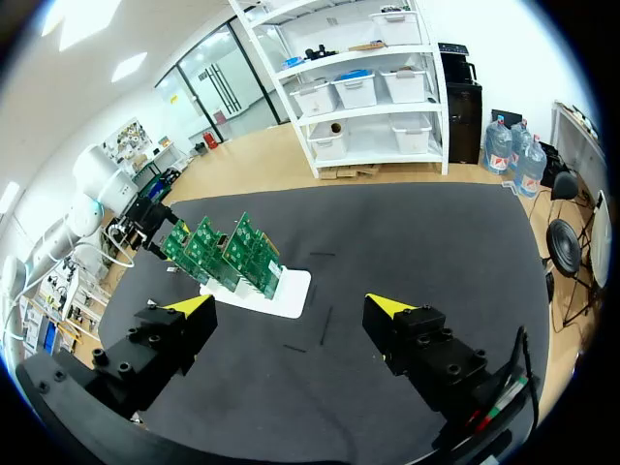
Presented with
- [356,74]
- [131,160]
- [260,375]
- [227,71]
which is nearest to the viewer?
[260,375]

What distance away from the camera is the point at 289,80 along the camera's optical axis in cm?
242.9

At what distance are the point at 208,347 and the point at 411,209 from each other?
16.89 inches

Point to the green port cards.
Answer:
[219,253]

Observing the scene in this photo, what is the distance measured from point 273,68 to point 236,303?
148.7cm

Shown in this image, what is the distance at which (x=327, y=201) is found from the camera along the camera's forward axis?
1.373 feet

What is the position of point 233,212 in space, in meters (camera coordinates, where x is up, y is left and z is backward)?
(0.035, 0.168, -0.531)

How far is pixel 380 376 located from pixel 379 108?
54.86 inches

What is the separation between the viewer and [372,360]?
0.20m

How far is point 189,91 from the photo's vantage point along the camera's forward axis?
10.360ft

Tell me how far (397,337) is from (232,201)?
0.57 meters

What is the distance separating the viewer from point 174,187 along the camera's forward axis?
335.5 cm

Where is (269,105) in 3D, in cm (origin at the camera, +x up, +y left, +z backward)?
(211.8, 47.2, -312.1)

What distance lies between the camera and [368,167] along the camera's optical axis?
60.76 inches

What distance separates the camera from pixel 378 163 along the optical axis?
1.54 m

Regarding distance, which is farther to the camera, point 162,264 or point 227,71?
point 227,71

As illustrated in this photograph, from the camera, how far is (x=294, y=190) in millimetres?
492

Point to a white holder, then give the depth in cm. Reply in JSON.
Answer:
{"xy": [281, 294], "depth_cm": 31.1}

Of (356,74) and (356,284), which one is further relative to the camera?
(356,74)
